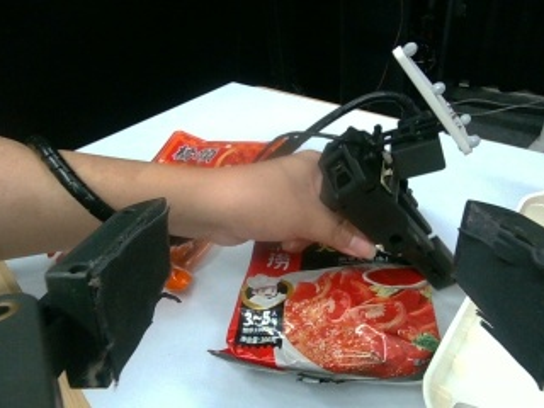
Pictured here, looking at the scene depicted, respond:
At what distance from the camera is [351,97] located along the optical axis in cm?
163.4

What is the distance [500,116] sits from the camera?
1.775m

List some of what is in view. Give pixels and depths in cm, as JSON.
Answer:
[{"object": "red soup-base packet", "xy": [340, 320], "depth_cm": 24.0}]

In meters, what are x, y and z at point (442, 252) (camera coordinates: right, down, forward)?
(0.119, 0.034, 0.255)

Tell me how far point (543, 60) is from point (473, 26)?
1.228ft

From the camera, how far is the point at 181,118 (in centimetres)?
64.4

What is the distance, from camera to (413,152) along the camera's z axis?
214 mm

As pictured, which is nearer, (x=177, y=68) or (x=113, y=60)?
(x=113, y=60)

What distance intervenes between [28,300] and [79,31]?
1242 millimetres

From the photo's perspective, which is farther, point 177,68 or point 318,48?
point 318,48

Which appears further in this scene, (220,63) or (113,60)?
(220,63)

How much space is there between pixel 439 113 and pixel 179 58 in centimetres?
133.7

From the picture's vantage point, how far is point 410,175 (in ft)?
0.729

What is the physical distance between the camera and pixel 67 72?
1078mm

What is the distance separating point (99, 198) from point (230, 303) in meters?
0.139

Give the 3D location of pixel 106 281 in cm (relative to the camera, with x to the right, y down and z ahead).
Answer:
(-3.0, 1.4, 6.6)

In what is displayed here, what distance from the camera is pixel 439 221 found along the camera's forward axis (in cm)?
35.8

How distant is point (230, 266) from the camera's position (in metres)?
0.345
